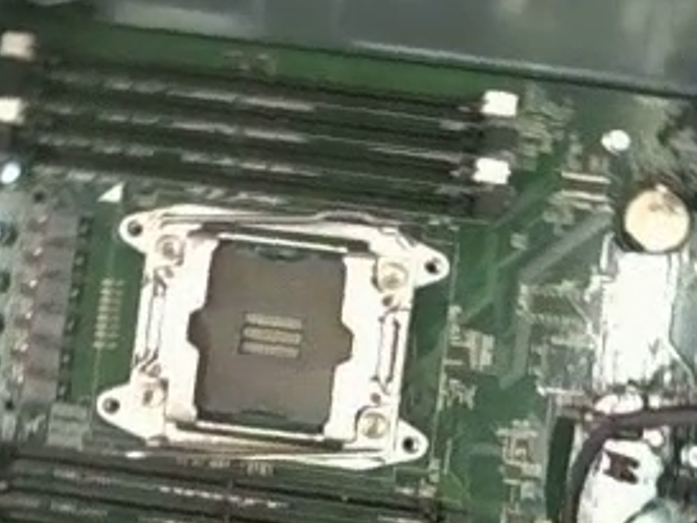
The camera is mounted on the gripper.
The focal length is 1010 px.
<question>how far away is the spot at pixel x=458, y=307 from the camera in this shot
A: 31.6 cm B: 18.9 cm</question>
<answer>A</answer>
<question>How far back from the lens is the spot at pixel x=228, y=355?
A: 31.2 cm B: 50.6 cm</question>
<answer>A</answer>
<question>If I'm looking through this camera, how far away is the spot at pixel x=185, y=373?
A: 58.4 cm B: 30.7 cm</question>
<answer>B</answer>
<question>depth from camera for the spot at pixel x=294, y=394
A: 17.5 cm B: 31.1 cm</question>
<answer>B</answer>
